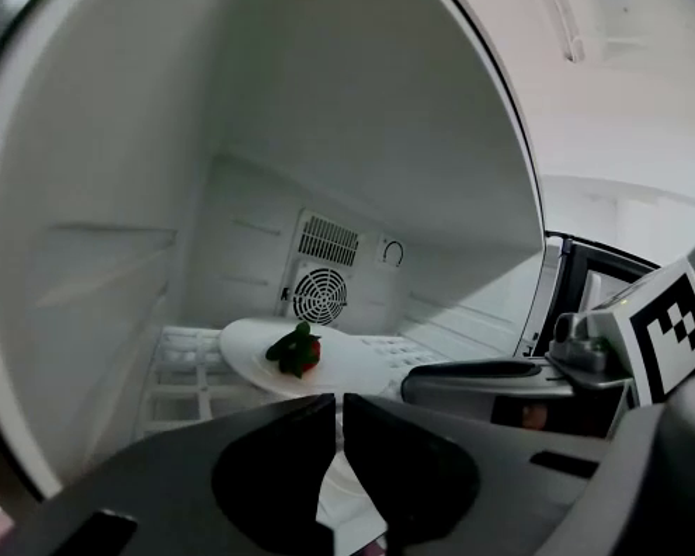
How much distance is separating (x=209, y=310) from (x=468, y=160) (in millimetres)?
260

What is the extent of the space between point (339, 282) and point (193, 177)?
0.658 feet

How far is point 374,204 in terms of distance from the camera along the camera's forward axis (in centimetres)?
25.6

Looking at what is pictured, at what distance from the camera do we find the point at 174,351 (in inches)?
4.94

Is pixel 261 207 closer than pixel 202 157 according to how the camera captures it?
No

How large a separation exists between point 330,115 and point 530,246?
0.264 metres

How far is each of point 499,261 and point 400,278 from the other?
15.8 centimetres

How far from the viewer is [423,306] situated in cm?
33.9

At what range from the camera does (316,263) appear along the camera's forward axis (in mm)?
258

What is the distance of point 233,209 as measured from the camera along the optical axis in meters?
0.192

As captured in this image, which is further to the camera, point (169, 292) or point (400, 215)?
point (400, 215)

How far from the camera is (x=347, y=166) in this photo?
0.597 feet

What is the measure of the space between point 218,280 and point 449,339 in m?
0.316

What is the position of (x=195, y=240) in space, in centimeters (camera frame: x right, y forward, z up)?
(-14.4, 17.5, 3.8)

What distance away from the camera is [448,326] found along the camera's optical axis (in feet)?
0.988

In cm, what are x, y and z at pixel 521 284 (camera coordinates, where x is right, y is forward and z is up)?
(22.9, 23.6, -0.5)

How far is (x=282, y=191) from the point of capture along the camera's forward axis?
0.219 meters

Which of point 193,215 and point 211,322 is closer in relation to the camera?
point 193,215

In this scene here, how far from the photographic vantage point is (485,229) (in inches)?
8.83

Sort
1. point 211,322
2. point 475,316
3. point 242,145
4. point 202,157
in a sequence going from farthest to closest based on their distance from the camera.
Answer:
point 475,316, point 211,322, point 242,145, point 202,157

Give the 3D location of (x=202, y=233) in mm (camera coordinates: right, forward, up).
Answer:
(-138, 178, 45)

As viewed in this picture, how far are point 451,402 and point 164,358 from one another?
0.187m

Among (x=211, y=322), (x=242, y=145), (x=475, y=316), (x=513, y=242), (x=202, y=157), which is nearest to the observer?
(x=202, y=157)
